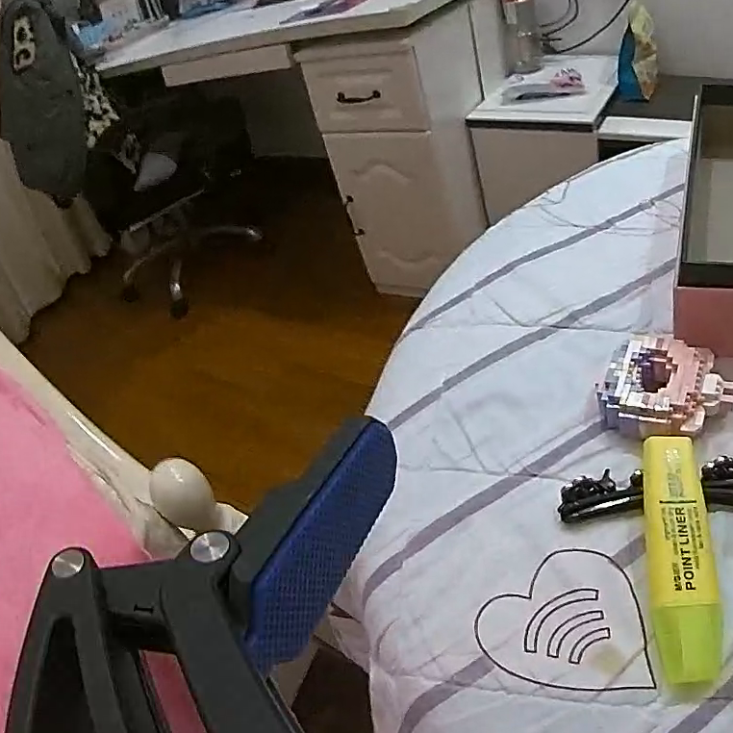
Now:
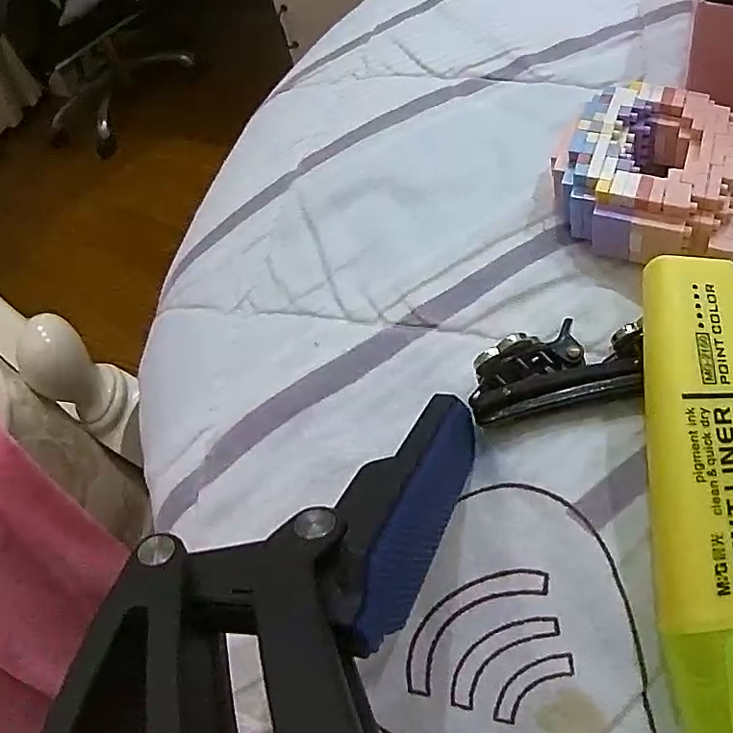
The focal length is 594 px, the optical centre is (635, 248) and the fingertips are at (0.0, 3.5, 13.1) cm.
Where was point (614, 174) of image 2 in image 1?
[628, 394]
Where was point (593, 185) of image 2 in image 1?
[618, 400]
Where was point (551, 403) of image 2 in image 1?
[599, 509]
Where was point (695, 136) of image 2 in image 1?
[674, 367]
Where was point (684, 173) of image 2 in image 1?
[666, 390]
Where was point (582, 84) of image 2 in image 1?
[612, 329]
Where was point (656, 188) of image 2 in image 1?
[651, 400]
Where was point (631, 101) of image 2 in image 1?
[638, 349]
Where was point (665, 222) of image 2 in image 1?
[656, 418]
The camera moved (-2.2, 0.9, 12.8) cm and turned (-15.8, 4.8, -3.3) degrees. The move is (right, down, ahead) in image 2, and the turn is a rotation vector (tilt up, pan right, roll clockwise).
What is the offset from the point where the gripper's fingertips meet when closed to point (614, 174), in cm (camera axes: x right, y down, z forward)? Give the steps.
In image 1: (628, 394)
Lens distortion: too large to triangulate
Estimated depth ≈ 14.2 cm
Right of the camera = (x − centre x) × depth / focal length = (614 − 635) × 14.2 / 594 = -0.5 cm
Down from the camera = (y − centre y) × depth / focal length = (174 − 248) × 14.2 / 594 = -1.8 cm
From the fingertips = (right, down, depth) − fingertips = (-0.5, -1.8, 14.2) − (0.0, 3.5, 13.1) = (-0.5, -5.3, 1.1) cm
Would the fingertips close on that exact spot? no
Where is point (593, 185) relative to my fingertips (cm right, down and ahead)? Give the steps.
In image 1: (618, 400)
Lens distortion: too large to triangulate
Estimated depth ≈ 14.2 cm
Right of the camera = (x − centre x) × depth / focal length = (593 − 635) × 14.2 / 594 = -1.0 cm
Down from the camera = (y − centre y) × depth / focal length = (185 − 248) × 14.2 / 594 = -1.5 cm
From the fingertips = (right, down, depth) − fingertips = (-1.0, -1.5, 14.2) − (0.0, 3.5, 13.1) = (-1.0, -5.0, 1.1) cm
Would the fingertips close on that exact spot? no
